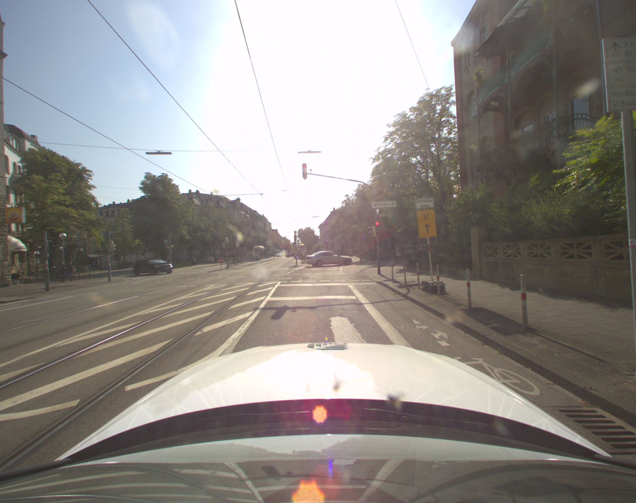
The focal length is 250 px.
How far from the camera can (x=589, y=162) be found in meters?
5.80

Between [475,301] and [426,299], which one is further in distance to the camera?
[426,299]

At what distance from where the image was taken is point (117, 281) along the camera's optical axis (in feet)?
66.2

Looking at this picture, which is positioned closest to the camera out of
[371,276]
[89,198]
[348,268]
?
[371,276]

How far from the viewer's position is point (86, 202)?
31004mm

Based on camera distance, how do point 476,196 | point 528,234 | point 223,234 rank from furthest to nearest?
1. point 223,234
2. point 476,196
3. point 528,234

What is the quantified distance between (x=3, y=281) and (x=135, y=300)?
15.2 metres

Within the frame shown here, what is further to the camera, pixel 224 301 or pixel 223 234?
pixel 223 234

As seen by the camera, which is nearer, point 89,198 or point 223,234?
point 89,198

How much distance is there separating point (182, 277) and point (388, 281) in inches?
674

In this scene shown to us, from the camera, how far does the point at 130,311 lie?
23.6ft

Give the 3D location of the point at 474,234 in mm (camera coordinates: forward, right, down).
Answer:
(9351, 6040, -634)

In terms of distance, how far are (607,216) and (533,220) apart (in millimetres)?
1692

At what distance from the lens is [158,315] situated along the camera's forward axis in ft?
21.5

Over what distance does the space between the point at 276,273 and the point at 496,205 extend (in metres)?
13.3

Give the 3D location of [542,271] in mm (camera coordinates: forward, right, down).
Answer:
(6781, 6307, 564)

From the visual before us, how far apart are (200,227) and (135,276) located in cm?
1727

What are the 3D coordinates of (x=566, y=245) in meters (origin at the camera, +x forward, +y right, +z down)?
(6.66, 6.90, -0.17)

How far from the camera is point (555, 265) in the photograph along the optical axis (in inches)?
253

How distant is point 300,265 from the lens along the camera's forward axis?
86.9 feet

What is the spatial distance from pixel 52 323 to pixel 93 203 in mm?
38614

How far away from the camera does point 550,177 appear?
9.56 m

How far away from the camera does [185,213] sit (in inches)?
1434
